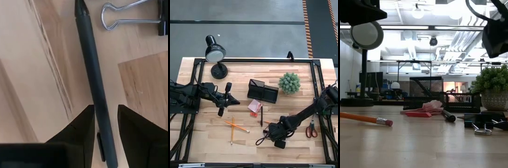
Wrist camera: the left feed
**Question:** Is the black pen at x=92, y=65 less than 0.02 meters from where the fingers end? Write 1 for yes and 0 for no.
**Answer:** 0

